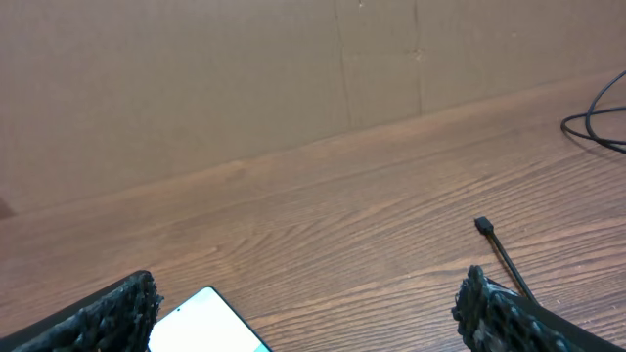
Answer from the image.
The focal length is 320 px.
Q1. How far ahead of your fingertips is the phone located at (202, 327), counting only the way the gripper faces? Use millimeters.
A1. 131 mm

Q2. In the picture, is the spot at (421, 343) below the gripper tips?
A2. Yes

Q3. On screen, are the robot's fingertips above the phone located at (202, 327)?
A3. Yes

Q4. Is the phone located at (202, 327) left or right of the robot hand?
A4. Left

